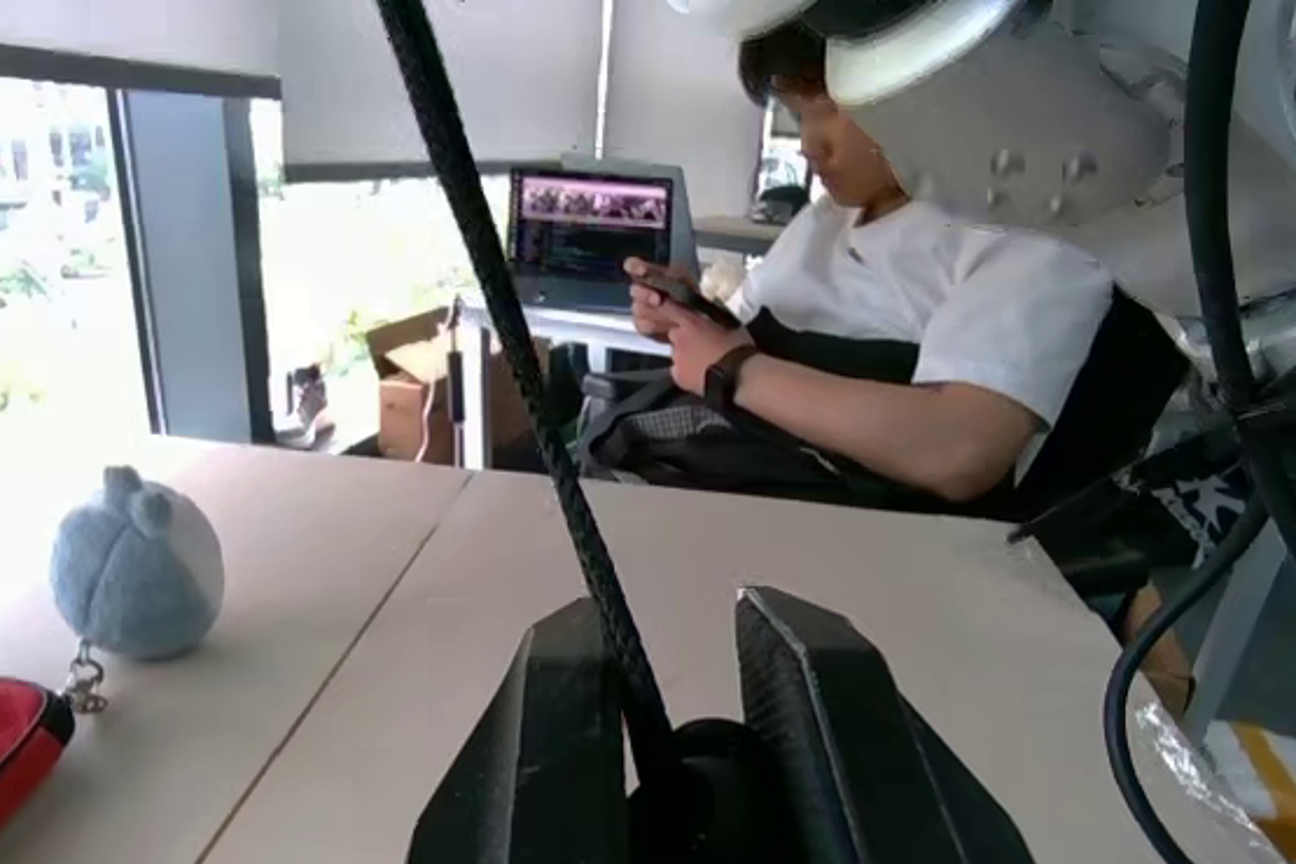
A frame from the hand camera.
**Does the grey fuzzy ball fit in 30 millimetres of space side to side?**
No

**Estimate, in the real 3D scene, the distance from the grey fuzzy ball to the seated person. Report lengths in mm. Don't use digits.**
Seven hundred eighteen millimetres

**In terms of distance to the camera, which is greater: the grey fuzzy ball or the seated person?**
The seated person

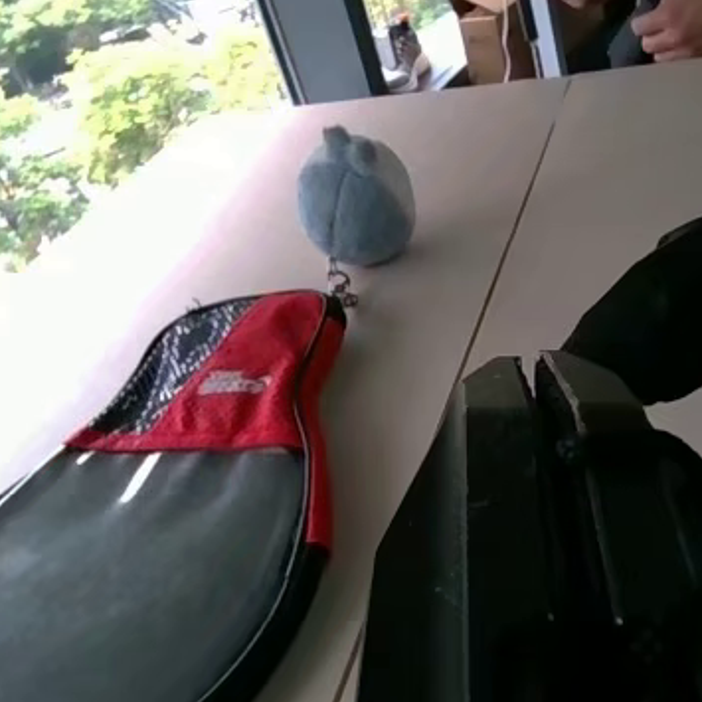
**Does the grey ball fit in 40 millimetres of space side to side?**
No

